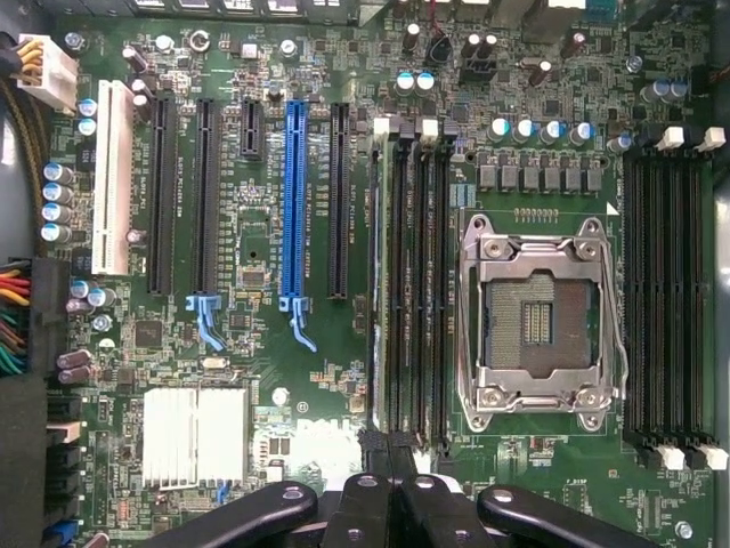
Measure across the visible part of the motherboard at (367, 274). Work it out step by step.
Physical size ≈ 30.6 cm
Edges: (72, 274), (710, 274)
Size in pixels = 710 - 72 = 638 px
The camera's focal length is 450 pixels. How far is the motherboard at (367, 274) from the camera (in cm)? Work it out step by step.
Depth = focal length * physical size / size in pixels = 450 * 30.6 / 638 = 21.6 cm
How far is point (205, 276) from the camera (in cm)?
20.3
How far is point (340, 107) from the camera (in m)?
0.205
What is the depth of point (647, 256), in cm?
21.7
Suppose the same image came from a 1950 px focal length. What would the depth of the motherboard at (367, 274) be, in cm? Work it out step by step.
Depth = focal length * physical size / size in pixels = 1950 * 30.6 / 638 = 93.5 cm
